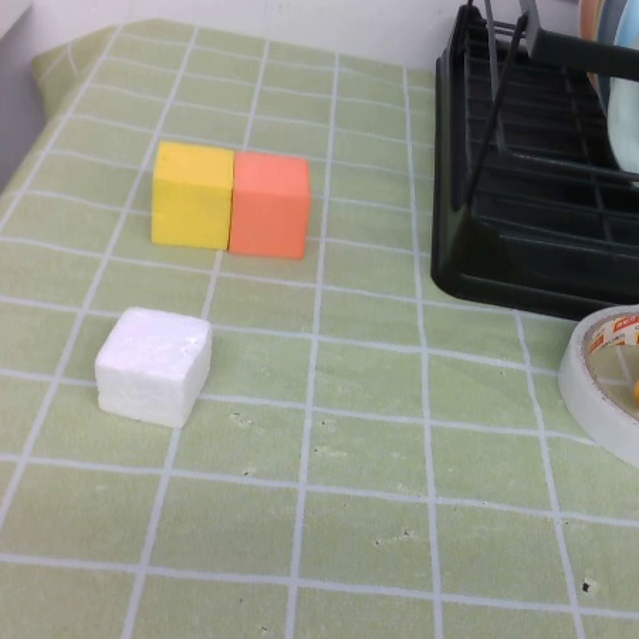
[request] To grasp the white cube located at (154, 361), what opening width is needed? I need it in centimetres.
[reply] Around 4.4 centimetres, I'd say.
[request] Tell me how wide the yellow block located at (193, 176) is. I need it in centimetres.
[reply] I'd say 3.6 centimetres.
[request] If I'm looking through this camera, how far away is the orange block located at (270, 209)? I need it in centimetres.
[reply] Its depth is about 42.0 centimetres.
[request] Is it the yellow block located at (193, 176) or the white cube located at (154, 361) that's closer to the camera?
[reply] The white cube, it seems.
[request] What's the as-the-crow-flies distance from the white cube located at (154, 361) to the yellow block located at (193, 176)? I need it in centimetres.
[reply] Best guess: 12.2 centimetres.
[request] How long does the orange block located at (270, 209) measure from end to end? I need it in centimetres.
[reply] I'd guess 5.1 centimetres.
